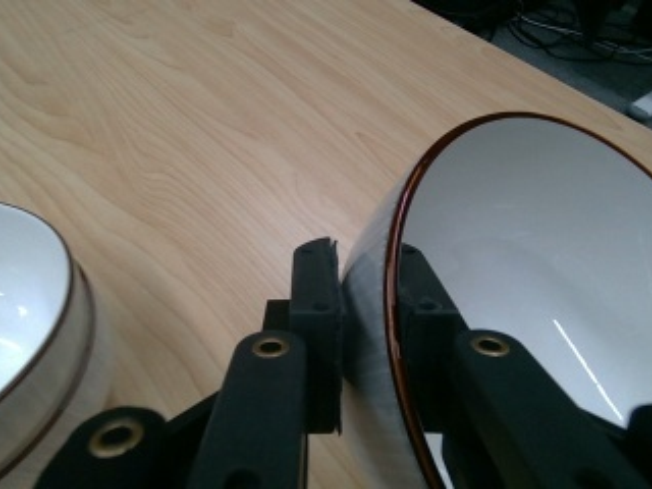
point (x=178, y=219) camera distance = 28 cm
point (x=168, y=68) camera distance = 37 cm
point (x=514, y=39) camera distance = 159 cm
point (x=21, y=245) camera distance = 17 cm
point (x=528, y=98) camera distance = 36 cm
